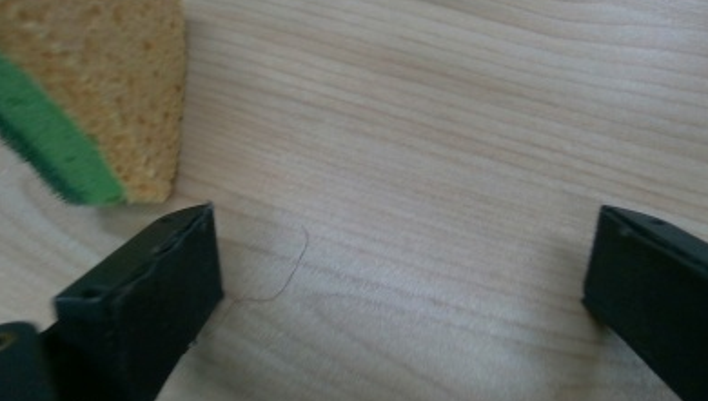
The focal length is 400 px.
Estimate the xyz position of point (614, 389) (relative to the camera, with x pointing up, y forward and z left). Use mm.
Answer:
(-42, 87, -58)

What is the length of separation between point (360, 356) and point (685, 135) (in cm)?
11.3

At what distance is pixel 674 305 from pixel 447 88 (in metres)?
0.08

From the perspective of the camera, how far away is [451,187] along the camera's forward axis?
0.11 meters

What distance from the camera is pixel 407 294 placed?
3.83 inches

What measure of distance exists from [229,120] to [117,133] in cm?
3.9

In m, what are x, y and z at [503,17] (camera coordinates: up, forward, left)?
(0.064, 0.134, -0.052)

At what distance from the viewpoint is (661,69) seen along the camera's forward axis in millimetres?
122

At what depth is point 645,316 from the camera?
0.07 meters

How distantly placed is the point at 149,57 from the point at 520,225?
0.344 feet

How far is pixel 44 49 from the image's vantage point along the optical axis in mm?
66

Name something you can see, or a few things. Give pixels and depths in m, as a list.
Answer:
- counter (454, 158): 0.112 m
- sponge (91, 86): 0.075 m

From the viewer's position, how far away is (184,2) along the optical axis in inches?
5.61

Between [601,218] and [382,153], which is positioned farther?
[382,153]

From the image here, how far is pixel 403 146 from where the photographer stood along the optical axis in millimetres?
114

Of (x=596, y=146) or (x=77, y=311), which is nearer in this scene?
(x=77, y=311)

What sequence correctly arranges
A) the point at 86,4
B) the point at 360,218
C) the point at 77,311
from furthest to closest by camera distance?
the point at 360,218 → the point at 86,4 → the point at 77,311

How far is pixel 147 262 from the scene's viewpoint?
0.06 meters
